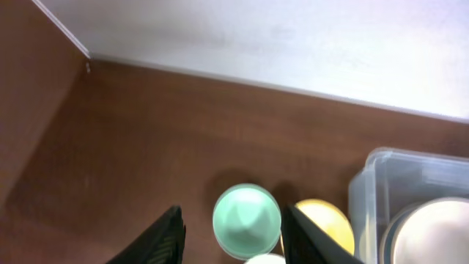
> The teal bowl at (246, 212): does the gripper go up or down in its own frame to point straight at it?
Down.
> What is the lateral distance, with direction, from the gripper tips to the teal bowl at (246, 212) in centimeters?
2.2 centimetres right.
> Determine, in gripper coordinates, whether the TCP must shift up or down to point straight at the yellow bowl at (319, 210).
Down.
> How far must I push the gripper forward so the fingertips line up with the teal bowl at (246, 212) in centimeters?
About 28.1 centimetres.
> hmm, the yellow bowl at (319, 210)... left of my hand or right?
Right.
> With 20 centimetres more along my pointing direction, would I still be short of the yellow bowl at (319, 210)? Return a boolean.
True
